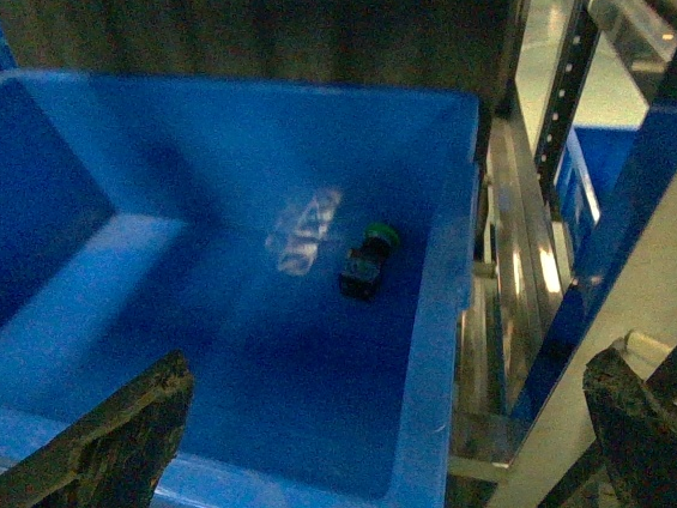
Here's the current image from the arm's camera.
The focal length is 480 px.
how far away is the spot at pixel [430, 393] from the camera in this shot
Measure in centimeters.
The distance between the lens and the spot at pixel [430, 393] is 19.0 cm.
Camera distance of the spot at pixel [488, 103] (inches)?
The depth of the spot at pixel [488, 103] is 16.1 in.
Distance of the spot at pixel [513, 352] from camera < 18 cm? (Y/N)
N
